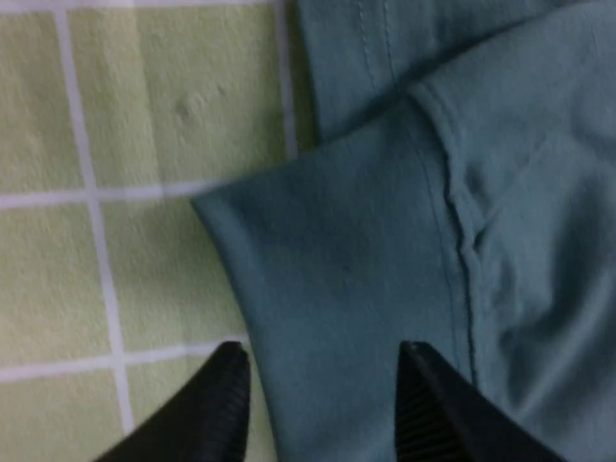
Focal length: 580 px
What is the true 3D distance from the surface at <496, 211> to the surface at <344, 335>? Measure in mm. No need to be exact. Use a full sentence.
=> Taking depth into account, the surface at <496, 211> and the surface at <344, 335> are 52 mm apart.
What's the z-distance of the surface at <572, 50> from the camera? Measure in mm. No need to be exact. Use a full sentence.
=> The surface at <572, 50> appears at a camera distance of 147 mm.
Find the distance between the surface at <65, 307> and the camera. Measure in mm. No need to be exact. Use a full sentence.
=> The distance between the lens and the surface at <65, 307> is 136 mm.
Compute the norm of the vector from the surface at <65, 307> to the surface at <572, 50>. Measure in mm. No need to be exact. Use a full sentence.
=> The distance of the surface at <65, 307> from the surface at <572, 50> is about 139 mm.
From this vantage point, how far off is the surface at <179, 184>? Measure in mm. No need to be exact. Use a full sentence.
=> In this image, the depth of the surface at <179, 184> is roughly 136 mm.
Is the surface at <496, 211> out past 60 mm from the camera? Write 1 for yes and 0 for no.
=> 1
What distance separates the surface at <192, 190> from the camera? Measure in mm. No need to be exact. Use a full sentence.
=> The distance between the lens and the surface at <192, 190> is 137 mm.
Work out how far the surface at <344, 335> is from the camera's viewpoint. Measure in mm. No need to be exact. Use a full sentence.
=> The range from the camera to the surface at <344, 335> is 148 mm.
